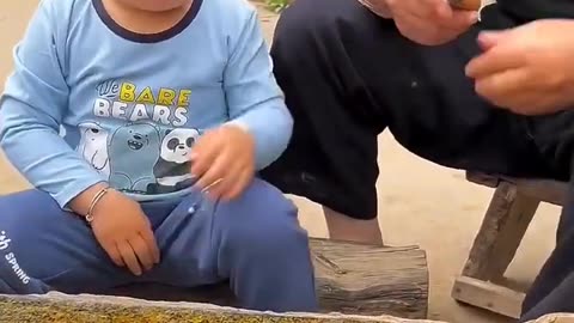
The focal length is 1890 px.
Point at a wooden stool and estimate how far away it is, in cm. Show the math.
Position in the image: (502, 241)
Opposite edges: (477, 306), (525, 180)
Apparent size = sqrt((525 - 477)^2 + (306 - 180)^2) = 135 px
Actual size: about 21.2 cm
Distance from the camera = focal length * actual size / apparent size = 1890 * 21.2 / 135 = 296.8 cm
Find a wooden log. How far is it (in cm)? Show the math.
Position in the image: (336, 281)
Opposite edges: (109, 293), (427, 276)
Apparent size = sqrt((427 - 109)^2 + (293 - 276)^2) = 318 px
Actual size: about 43.1 cm
Distance from the camera = focal length * actual size / apparent size = 1890 * 43.1 / 318 = 256.2 cm
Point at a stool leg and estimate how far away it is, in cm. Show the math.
Position in the image: (500, 233)
Opposite edges: (478, 279), (519, 193)
Apparent size = sqrt((519 - 478)^2 + (279 - 193)^2) = 95 px
Actual size: about 14.9 cm
Distance from the camera = focal length * actual size / apparent size = 1890 * 14.9 / 95 = 296.4 cm
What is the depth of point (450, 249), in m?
3.238
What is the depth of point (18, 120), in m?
2.382
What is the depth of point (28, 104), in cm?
239.0
